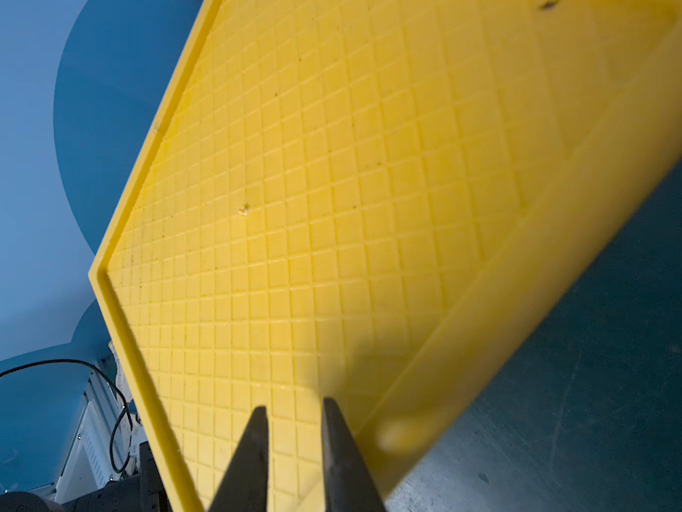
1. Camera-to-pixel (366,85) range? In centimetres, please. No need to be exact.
Roughly 12 cm.
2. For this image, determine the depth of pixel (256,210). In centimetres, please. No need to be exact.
Roughly 13 cm.
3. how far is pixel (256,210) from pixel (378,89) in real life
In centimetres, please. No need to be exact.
Roughly 6 cm.
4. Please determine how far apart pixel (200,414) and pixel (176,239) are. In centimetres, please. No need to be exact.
Roughly 8 cm.
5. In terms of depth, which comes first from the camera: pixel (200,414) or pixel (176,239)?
Pixel (200,414).
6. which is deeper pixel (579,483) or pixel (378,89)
Pixel (579,483).
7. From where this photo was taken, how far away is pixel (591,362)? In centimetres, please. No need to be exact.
Roughly 26 cm.
